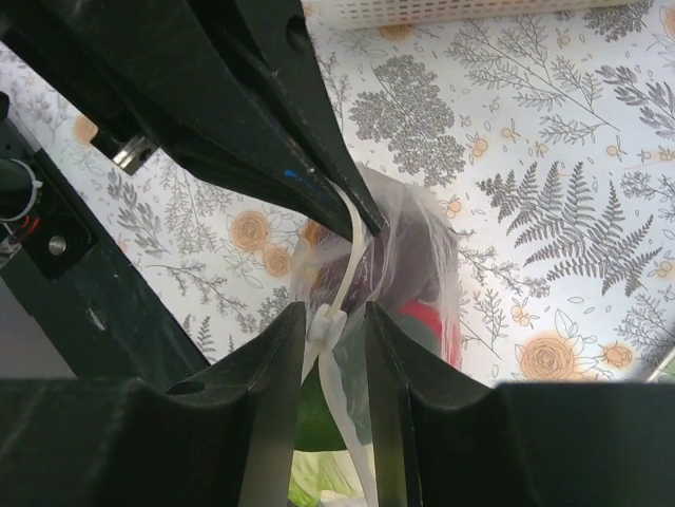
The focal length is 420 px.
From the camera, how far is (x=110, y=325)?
0.42 meters

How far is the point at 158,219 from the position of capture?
0.42 m

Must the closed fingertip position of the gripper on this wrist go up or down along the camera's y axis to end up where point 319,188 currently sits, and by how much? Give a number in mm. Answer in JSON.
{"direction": "up", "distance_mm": 42}

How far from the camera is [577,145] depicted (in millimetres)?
357

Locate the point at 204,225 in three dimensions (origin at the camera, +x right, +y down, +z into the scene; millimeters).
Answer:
(-132, -32, 409)

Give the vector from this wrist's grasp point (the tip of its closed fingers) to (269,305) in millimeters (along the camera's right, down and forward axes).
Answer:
(-63, 26, 244)

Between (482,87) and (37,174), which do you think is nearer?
(482,87)

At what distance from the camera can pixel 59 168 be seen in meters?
0.44

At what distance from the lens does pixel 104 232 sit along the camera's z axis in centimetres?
43.0

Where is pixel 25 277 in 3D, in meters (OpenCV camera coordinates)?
(-0.335, 0.021, 0.439)

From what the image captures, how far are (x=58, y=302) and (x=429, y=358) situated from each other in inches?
18.19

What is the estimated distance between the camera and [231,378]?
81mm

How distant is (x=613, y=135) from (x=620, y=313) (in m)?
0.15

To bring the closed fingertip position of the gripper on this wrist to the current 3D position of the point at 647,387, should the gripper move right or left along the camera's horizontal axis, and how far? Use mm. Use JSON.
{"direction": "right", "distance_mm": 28}

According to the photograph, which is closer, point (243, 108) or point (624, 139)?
point (243, 108)

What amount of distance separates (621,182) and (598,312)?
11.2 centimetres

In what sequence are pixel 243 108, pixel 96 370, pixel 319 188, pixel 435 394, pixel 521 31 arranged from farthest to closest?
pixel 96 370, pixel 521 31, pixel 319 188, pixel 243 108, pixel 435 394

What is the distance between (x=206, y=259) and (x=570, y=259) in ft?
1.09

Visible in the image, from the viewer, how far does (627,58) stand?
0.35 m

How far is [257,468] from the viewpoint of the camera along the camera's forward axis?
0.07 metres

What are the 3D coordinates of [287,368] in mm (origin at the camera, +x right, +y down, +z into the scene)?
(-12, 27, 101)

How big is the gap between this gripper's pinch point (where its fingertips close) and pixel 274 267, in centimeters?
25.3

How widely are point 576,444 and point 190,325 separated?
0.41 m

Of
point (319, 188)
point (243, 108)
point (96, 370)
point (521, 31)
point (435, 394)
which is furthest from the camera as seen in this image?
point (96, 370)

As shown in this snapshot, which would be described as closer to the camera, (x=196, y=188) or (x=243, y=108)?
(x=243, y=108)

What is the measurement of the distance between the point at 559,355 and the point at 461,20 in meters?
0.31

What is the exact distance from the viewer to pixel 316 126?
128mm
